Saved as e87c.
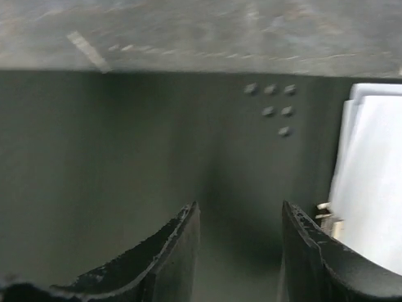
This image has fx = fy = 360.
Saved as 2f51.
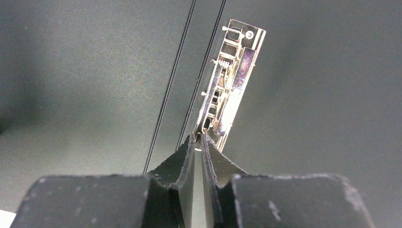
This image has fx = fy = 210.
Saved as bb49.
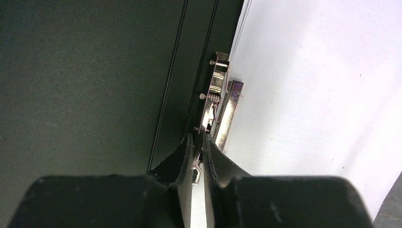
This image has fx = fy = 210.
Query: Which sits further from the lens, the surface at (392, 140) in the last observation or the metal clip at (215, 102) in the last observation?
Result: surface at (392, 140) in the last observation
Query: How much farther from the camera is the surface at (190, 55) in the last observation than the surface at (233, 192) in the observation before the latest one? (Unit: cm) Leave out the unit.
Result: 10.9
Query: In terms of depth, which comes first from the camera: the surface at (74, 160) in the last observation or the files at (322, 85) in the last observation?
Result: surface at (74, 160) in the last observation
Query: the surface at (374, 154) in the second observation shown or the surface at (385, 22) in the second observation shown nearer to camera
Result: surface at (385, 22) in the second observation shown
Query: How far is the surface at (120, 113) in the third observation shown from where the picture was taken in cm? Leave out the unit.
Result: 14.2
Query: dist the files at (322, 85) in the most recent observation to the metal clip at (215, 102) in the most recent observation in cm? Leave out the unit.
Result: 9.4
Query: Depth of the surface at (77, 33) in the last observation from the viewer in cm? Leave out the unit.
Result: 12.4
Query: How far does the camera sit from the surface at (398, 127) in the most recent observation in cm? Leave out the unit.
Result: 20.1
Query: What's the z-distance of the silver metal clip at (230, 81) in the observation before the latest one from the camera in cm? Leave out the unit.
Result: 15.3
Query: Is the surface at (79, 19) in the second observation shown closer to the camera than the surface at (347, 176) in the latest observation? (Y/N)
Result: Y
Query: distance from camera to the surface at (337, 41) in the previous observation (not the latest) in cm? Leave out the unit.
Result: 15.5
